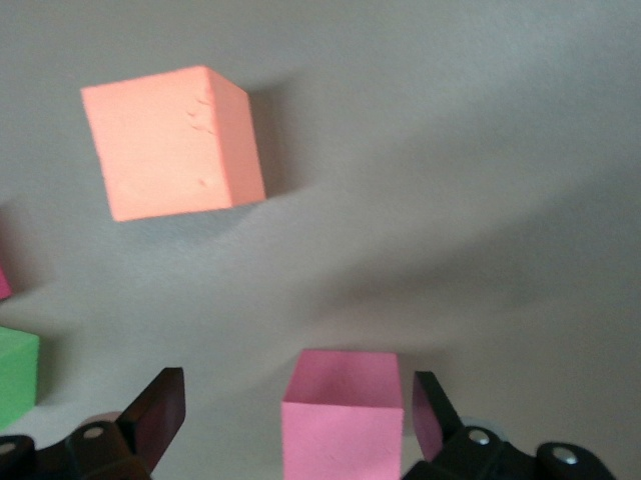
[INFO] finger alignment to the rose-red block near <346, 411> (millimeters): 21 right and 21 down
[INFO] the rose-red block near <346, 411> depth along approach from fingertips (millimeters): 22
